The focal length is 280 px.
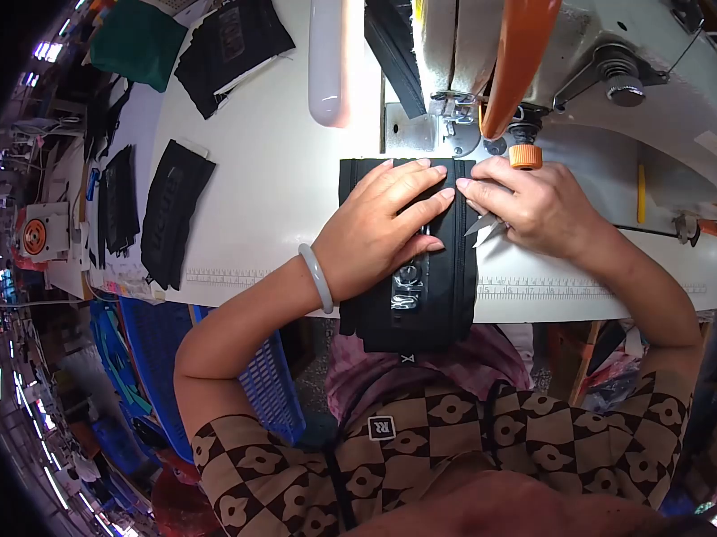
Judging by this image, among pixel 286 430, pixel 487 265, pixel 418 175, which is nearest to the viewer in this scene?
pixel 418 175

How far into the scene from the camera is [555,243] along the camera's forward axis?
18.7 cm

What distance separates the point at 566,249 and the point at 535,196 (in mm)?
61

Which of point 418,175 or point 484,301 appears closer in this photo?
point 418,175

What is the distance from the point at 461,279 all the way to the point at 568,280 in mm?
127

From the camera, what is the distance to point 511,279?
25.0 centimetres

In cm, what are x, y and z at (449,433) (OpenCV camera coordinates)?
(9.1, 17.5, 24.0)

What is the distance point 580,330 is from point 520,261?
474 mm

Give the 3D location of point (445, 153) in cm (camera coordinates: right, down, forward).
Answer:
(8.3, -11.5, 24.6)

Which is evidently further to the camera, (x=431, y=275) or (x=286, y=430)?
(x=286, y=430)

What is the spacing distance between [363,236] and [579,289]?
0.24 metres

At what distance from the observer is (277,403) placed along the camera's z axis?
0.71 metres

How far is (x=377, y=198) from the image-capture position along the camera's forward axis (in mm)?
228

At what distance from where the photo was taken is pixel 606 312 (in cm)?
21.1

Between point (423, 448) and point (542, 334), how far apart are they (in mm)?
967

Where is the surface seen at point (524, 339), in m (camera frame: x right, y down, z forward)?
(0.308, 0.136, 0.437)

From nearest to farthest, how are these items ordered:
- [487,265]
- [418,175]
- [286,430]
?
[418,175] → [487,265] → [286,430]

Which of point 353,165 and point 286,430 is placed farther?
point 286,430

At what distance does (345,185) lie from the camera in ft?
0.90

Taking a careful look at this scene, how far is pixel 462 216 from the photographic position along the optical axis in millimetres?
250

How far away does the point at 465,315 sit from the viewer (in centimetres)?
26.2

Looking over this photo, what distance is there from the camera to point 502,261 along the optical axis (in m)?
0.25

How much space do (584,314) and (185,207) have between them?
50.6 cm
